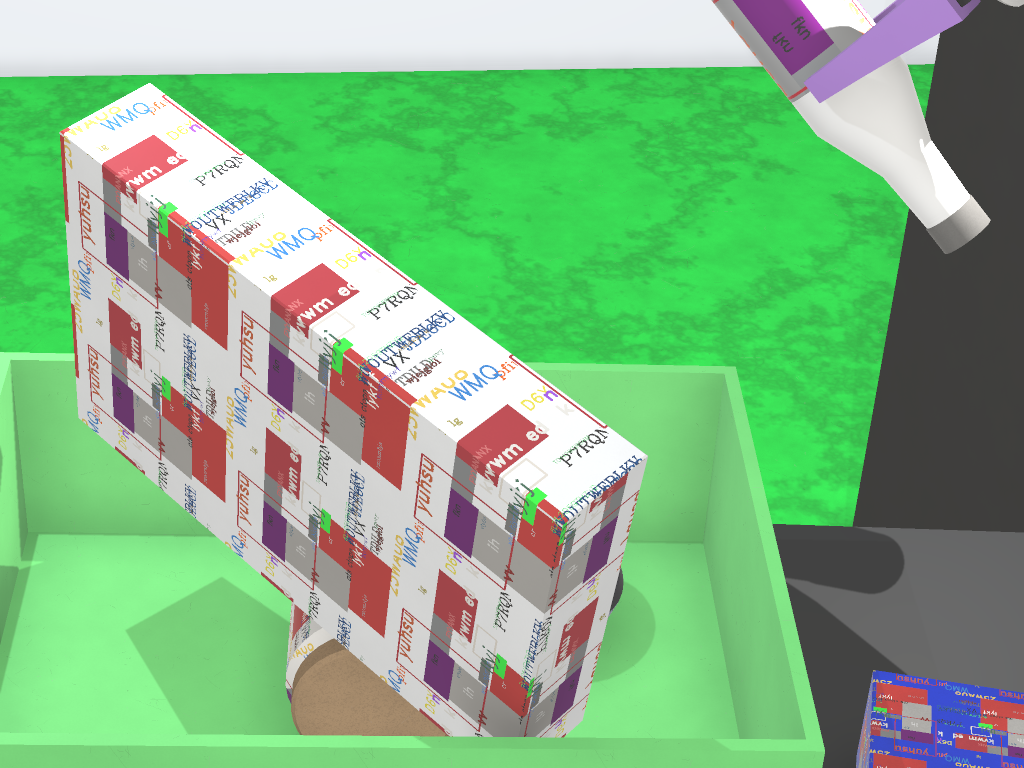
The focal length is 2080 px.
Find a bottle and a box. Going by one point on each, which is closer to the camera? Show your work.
Bottle: pixel (861, 108), depth ≈ 108.5 cm
Box: pixel (341, 425), depth ≈ 87.7 cm
Depths: 87.7 < 108.5
Closer to the camera: box
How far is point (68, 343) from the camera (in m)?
2.70
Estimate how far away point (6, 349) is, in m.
2.68
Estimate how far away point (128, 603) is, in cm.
113.1
